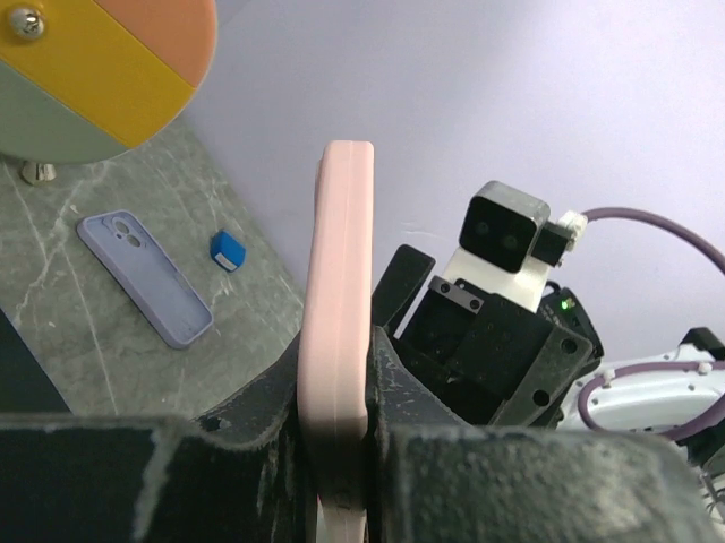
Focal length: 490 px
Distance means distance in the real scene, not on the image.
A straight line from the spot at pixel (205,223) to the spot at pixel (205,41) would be 313 mm long.
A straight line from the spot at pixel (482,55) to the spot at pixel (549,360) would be 614 mm long.
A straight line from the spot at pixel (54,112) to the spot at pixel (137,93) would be 65 mm long.
